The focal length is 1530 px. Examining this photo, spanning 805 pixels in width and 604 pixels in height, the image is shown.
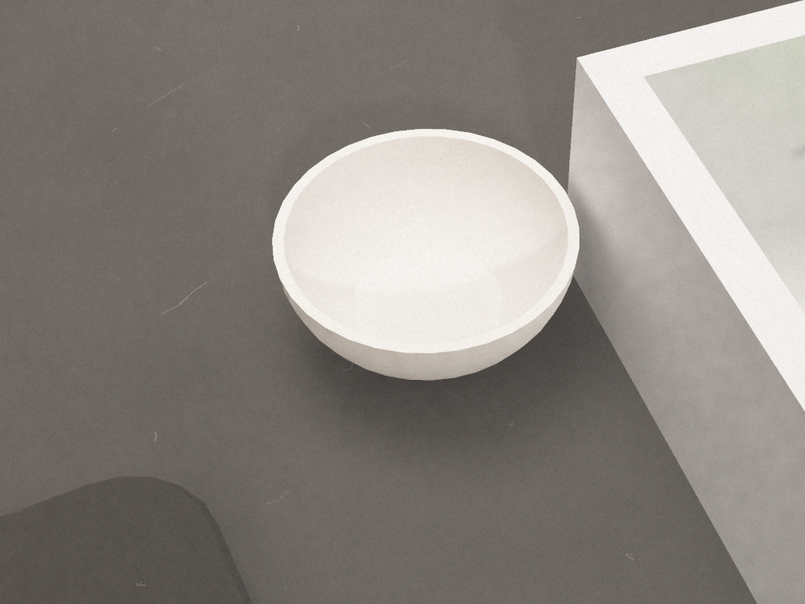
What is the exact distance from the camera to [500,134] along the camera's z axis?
1.572 ft

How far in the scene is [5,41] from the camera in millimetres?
517

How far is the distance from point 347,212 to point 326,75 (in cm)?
8.1

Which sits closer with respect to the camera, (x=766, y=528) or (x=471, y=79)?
(x=766, y=528)

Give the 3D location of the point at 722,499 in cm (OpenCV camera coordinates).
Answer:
(7.8, 4.8, 37.2)

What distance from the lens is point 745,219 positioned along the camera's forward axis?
1.440ft

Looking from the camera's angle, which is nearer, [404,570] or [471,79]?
[404,570]

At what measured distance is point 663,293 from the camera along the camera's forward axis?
374 millimetres

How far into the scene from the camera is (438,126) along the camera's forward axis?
483 mm

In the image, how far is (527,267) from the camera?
0.428 metres

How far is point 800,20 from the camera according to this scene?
1.294ft

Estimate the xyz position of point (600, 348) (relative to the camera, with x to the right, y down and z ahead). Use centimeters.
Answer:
(5.5, 1.3, 42.2)

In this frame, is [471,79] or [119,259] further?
[471,79]

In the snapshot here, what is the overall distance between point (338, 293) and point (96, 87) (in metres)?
0.128

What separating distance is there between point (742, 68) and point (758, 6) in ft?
0.442

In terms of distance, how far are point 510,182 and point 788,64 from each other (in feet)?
0.271

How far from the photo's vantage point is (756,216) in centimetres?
44.0
